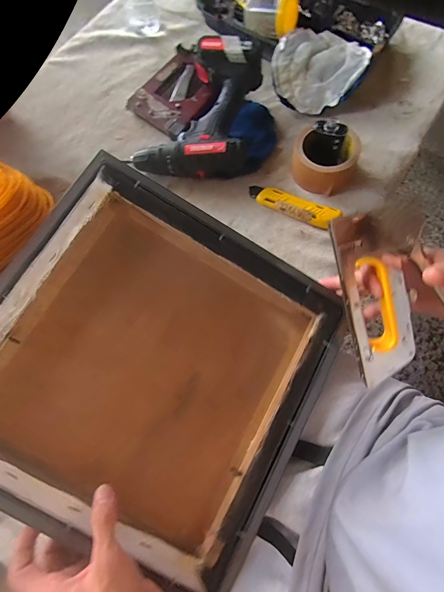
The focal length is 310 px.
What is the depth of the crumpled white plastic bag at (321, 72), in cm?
53.2
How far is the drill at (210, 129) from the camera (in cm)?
50.1
